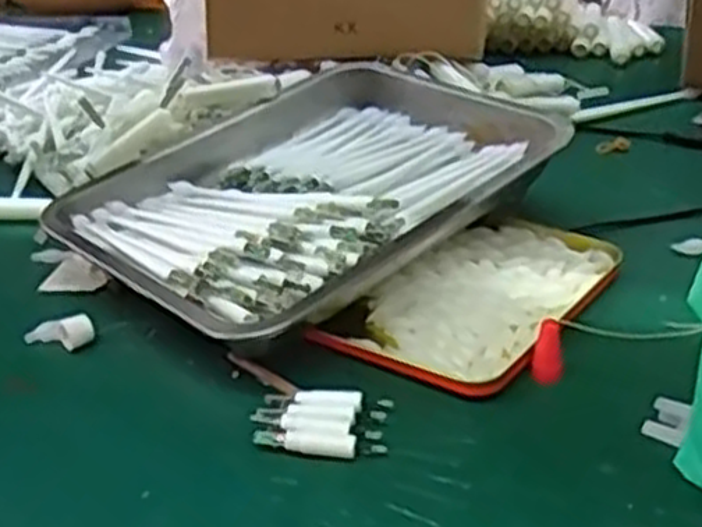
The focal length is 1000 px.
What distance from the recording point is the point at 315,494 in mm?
558

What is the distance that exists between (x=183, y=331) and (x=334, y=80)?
13.12 inches

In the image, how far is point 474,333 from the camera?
0.66 metres

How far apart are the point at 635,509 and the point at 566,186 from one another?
1.491 ft

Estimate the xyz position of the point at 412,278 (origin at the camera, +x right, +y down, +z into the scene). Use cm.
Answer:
(4.5, 1.1, 73.6)

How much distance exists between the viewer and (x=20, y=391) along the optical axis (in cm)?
67.6

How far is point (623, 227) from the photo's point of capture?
78.5cm

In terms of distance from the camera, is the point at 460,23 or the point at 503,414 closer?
the point at 503,414

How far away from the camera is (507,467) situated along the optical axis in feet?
1.85

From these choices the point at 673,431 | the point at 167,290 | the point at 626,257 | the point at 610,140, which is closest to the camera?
the point at 673,431

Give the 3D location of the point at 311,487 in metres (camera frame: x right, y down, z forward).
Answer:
(-0.022, 0.126, 0.564)

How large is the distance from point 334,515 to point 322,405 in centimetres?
8.2

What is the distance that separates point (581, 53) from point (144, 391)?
71.4 centimetres

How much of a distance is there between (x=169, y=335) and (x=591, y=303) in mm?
298

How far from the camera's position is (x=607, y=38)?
3.750ft

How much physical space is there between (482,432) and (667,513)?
112 mm

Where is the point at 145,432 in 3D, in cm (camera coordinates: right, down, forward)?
(-12.9, 10.6, 62.5)

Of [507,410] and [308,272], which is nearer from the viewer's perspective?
[507,410]

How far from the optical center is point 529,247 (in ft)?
2.50

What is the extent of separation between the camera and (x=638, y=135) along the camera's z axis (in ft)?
3.03

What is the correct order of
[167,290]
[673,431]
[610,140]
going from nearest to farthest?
[673,431] < [167,290] < [610,140]

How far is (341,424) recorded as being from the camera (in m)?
0.59

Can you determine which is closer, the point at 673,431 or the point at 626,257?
the point at 673,431
